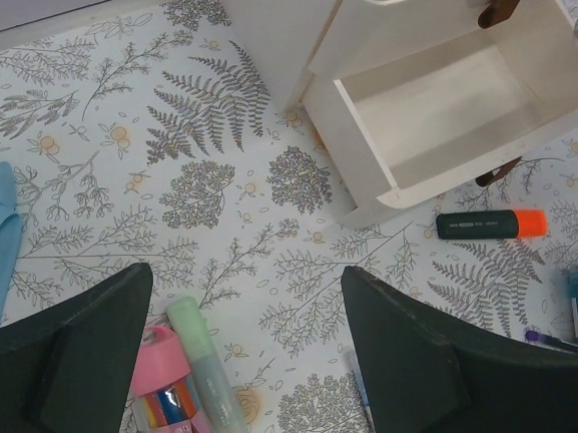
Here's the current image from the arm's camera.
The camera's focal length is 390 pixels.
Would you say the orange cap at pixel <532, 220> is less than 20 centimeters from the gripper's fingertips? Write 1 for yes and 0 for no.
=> 0
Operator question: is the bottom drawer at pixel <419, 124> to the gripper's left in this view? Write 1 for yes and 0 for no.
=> 0
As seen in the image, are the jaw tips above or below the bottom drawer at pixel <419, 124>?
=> below
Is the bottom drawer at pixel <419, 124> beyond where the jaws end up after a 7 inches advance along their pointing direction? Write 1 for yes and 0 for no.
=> 1
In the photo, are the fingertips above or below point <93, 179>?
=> below
